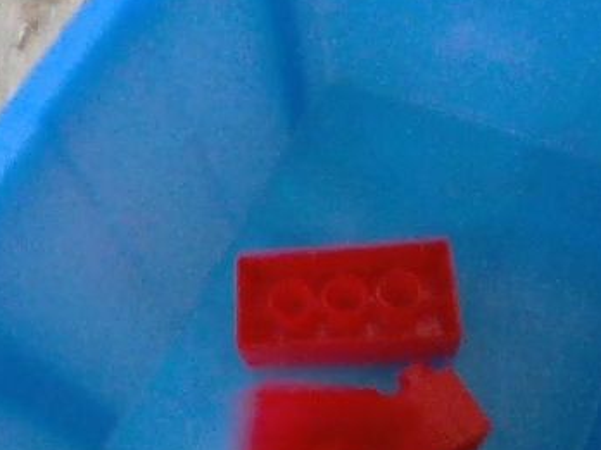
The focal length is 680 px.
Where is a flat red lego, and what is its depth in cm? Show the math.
Position in the image: (349, 302)
Endpoints: (237, 314), (459, 298)
Size in pixels = √((459 − 237)² + (314 − 298)²) = 223 px
Actual size ≈ 6.4 cm
Depth = focal length × actual size / size in pixels = 680 × 6.4 / 223 = 19.5 cm
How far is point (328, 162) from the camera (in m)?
0.245
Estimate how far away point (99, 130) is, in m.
0.154
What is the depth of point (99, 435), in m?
0.212
